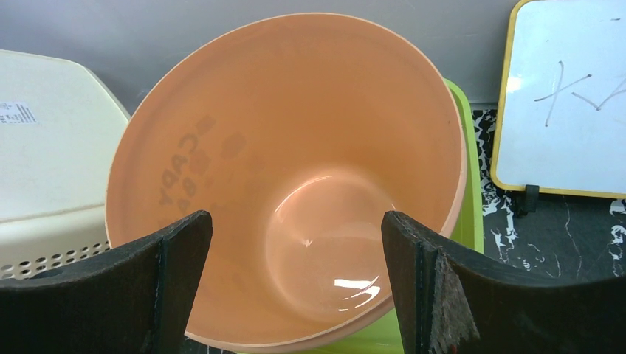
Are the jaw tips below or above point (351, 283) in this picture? Above.
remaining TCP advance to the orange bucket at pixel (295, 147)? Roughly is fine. 20 centimetres.
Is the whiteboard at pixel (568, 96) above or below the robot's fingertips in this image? Above.
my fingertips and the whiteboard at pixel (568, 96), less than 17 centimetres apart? No.
